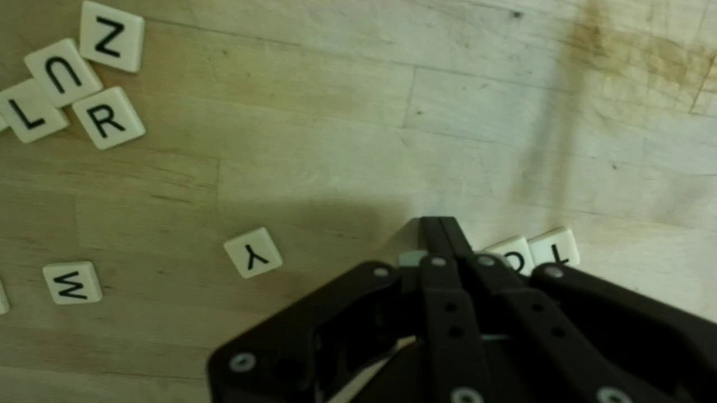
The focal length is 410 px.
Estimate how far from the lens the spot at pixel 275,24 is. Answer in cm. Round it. 14 centimetres from the camera.
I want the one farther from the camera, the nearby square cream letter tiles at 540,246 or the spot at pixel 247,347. I'd go with the nearby square cream letter tiles at 540,246.
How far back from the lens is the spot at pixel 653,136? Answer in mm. The camera is 163 millimetres from the spot at pixel 653,136.
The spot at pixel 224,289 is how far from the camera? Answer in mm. That's 182 millimetres.
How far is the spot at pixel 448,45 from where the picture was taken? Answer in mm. The camera is 148 millimetres from the spot at pixel 448,45.
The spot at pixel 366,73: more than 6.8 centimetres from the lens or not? yes
